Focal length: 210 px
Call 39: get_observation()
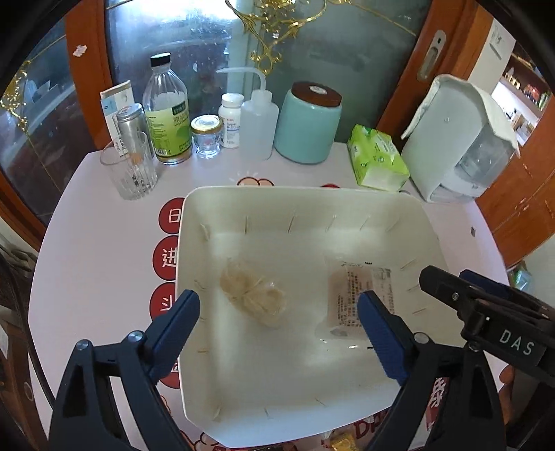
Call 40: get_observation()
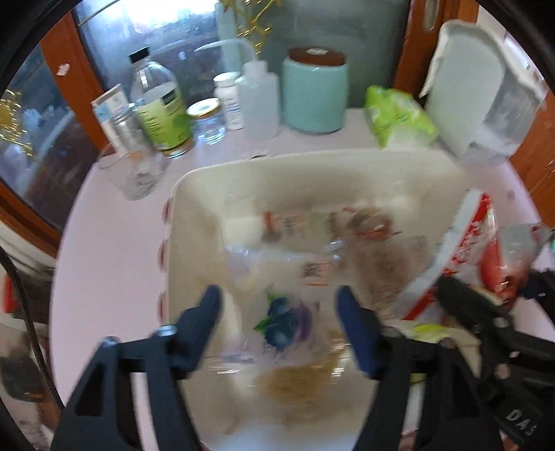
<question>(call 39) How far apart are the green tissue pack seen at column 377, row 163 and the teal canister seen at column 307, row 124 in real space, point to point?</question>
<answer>Around 143 millimetres</answer>
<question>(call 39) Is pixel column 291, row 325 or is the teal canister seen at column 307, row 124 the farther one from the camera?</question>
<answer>The teal canister seen at column 307, row 124</answer>
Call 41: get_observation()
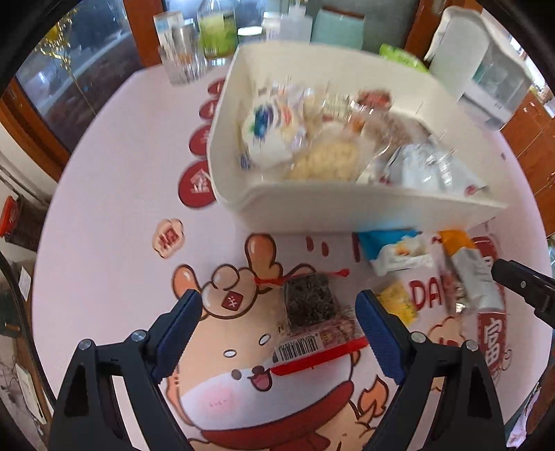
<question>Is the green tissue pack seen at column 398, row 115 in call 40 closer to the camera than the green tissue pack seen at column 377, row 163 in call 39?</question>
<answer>Yes</answer>
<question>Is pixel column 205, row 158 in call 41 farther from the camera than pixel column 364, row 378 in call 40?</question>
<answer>Yes</answer>
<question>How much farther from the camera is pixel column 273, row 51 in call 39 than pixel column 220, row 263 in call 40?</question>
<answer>51 millimetres</answer>
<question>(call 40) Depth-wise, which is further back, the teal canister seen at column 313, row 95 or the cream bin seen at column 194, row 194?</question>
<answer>The teal canister</answer>
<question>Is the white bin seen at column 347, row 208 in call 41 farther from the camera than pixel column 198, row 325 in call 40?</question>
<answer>Yes</answer>
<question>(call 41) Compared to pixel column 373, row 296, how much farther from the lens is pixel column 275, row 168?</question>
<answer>Around 87 millimetres</answer>
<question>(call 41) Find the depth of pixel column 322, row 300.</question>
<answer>Around 156 millimetres</answer>
